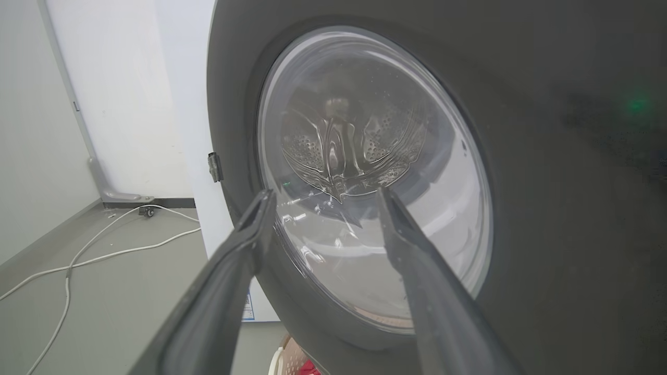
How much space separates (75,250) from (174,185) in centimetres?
39.8

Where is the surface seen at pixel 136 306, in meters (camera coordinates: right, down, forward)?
(-0.540, 0.348, 0.686)

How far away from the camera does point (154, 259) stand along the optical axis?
2.803 ft

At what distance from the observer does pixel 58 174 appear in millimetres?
876

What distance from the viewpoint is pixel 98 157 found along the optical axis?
40.09 inches

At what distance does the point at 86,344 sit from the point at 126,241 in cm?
42.2

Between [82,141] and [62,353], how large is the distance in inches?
30.80

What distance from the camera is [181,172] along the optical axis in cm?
106.1

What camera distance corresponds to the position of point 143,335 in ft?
1.99

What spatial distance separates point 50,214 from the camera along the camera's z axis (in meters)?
0.84

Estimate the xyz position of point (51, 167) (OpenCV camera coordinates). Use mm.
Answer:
(-981, -48, 848)

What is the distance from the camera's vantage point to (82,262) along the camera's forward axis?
2.719ft

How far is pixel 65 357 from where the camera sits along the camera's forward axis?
1.806 feet

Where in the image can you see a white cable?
(104, 254)

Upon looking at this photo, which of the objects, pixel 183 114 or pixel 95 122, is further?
pixel 95 122

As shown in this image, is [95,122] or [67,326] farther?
[95,122]

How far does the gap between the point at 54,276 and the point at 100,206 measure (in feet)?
1.27

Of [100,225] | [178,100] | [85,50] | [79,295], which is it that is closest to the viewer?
[178,100]
